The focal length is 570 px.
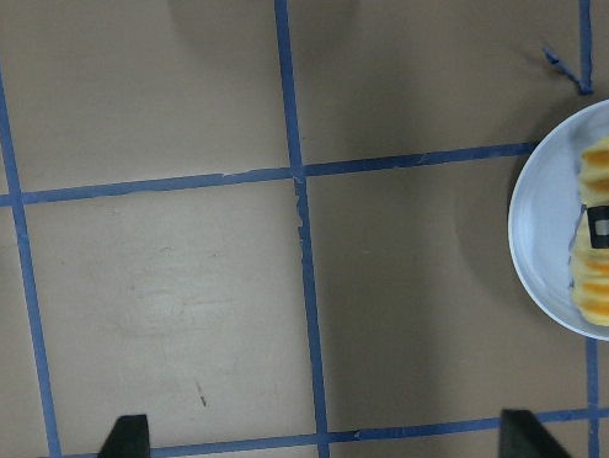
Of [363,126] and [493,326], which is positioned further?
[493,326]

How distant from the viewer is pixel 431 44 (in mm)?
468

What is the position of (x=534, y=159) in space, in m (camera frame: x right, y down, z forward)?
(0.182, -0.055, 0.460)

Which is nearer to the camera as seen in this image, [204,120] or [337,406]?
[204,120]

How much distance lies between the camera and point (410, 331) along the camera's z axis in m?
0.50

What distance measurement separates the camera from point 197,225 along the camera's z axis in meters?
0.48

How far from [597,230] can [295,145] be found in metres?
0.23

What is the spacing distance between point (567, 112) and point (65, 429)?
513mm

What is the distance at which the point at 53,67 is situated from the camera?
457 millimetres

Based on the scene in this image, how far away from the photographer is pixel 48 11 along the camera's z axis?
0.45 m

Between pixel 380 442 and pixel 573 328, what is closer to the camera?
pixel 573 328

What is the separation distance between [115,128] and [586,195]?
393mm

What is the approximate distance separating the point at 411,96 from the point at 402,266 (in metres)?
0.14

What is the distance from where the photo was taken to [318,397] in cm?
51.0

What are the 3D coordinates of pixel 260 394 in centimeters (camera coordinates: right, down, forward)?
(-3.9, 14.7, 50.7)

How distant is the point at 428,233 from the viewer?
0.49m

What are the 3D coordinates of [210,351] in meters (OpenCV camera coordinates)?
(-0.082, 0.107, 0.499)

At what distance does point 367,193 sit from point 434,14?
155 millimetres

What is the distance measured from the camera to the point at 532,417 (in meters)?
0.14

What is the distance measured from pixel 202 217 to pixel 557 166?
0.983ft

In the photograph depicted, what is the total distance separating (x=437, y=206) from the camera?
0.49 m
